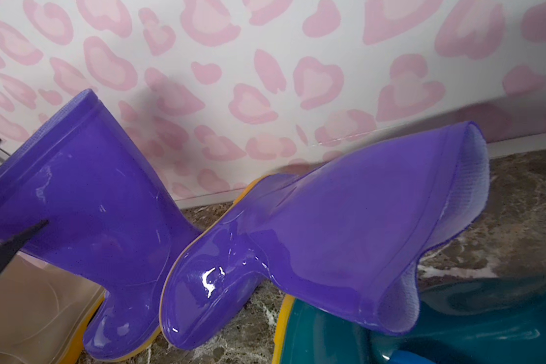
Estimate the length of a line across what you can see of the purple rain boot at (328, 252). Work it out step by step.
Actual span ≈ 30.8 cm
Edge pixels: (163, 291), (475, 218)
Apparent span = √((475 - 163)² + (291 - 218)²) = 320 px
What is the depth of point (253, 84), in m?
0.397
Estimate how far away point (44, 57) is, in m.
0.443
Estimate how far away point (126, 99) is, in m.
0.468
